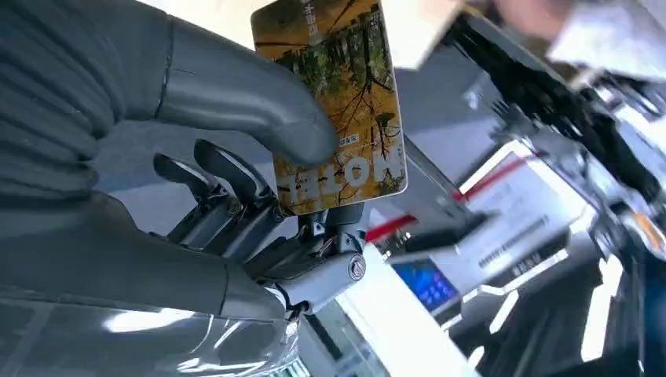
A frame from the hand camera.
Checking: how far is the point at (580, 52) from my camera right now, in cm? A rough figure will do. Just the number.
69
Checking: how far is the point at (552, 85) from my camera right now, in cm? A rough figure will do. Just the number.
179
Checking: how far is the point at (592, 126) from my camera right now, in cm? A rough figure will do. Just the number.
167
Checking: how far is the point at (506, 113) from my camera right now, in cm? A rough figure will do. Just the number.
181
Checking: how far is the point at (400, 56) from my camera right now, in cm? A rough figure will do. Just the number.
55
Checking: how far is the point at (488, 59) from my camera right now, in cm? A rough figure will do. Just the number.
194
